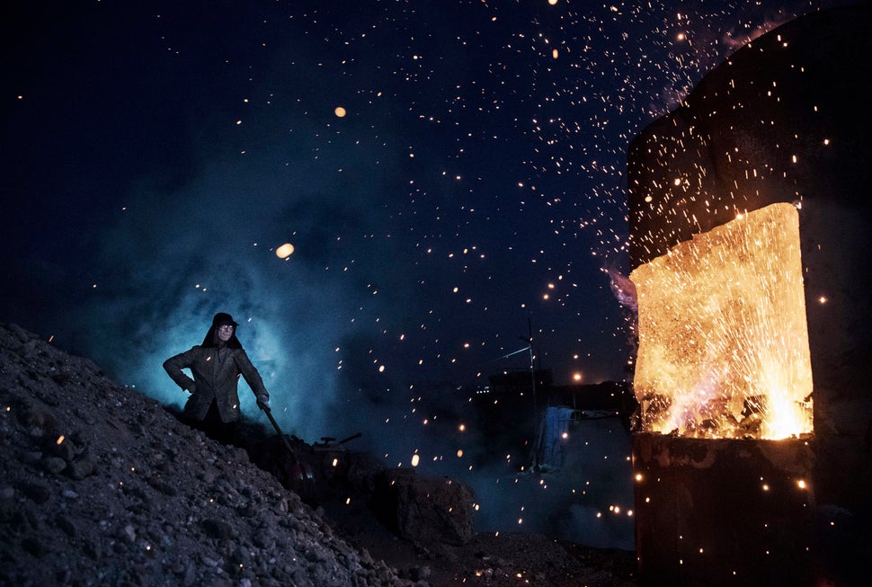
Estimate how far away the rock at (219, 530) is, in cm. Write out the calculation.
Edges: (203, 528), (232, 528)
True size ≈ 16.3 cm
Size in the image = 232 - 203 = 29 px
Focal length ≈ 520 px
Distance = focal length * true size / size in the image = 520 * 16.3 / 29 = 292.3 cm
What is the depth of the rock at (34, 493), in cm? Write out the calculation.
Edges: (19, 482), (48, 498)
True size ≈ 14.6 cm
Size in the image = sqrt((48 - 19)^2 + (498 - 482)^2) = 33 px
Distance = focal length * true size / size in the image = 520 * 14.6 / 33 = 230.1 cm
